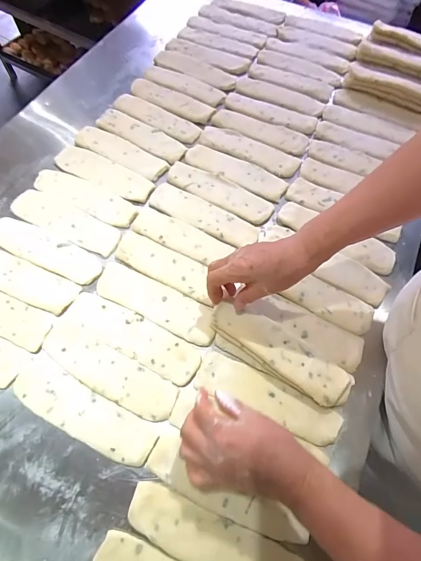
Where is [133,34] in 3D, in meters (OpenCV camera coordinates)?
(-0.193, -0.616, 0.832)

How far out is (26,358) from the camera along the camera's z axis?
1.499ft

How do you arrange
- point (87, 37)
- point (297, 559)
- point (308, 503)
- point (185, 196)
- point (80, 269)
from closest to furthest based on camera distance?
point (308, 503) → point (297, 559) → point (80, 269) → point (185, 196) → point (87, 37)

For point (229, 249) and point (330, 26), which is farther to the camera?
point (330, 26)

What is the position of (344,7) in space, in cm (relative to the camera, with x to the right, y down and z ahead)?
(46.4, -94.5, 114.9)

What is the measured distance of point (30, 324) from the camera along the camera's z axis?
0.477 meters

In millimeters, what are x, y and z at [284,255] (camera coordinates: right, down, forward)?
(87, -29, 391)

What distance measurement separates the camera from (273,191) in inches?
23.77

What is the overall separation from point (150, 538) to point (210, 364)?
0.204 meters

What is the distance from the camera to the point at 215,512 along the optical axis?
38.1 cm

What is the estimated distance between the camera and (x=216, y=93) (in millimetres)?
724

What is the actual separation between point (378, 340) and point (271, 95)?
550 mm

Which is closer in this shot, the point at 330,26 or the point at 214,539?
the point at 214,539

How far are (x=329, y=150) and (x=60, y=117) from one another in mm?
546

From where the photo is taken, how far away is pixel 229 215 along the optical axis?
0.574 m

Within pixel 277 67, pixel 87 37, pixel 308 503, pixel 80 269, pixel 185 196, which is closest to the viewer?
pixel 308 503

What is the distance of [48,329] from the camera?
47.7 cm

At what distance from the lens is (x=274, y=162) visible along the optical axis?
63.3cm

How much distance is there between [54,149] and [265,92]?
0.462 metres

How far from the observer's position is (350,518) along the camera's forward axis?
272 mm

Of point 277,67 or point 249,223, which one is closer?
point 249,223

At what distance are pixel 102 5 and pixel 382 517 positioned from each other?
199.4 centimetres

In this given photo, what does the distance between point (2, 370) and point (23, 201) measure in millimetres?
286
